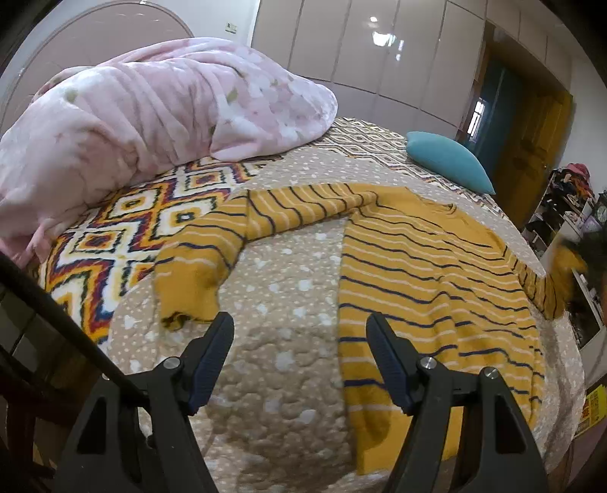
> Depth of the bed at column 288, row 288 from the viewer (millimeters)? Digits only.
241
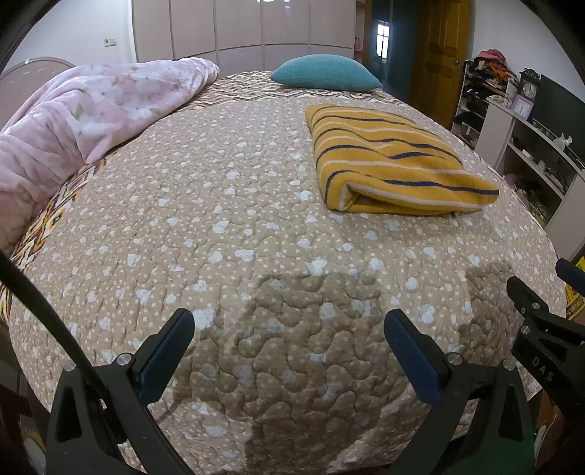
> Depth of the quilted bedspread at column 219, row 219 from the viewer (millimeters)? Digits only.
215
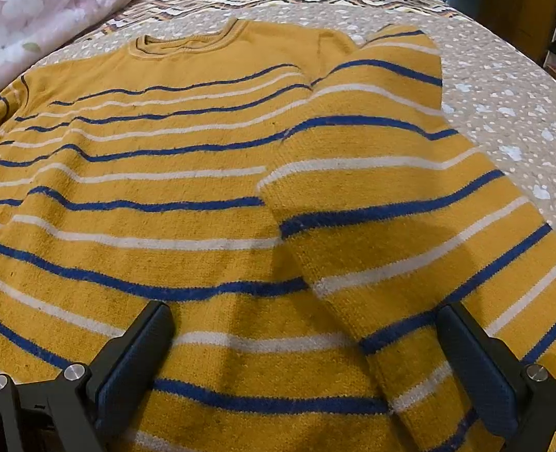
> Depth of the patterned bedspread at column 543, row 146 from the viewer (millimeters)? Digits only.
168
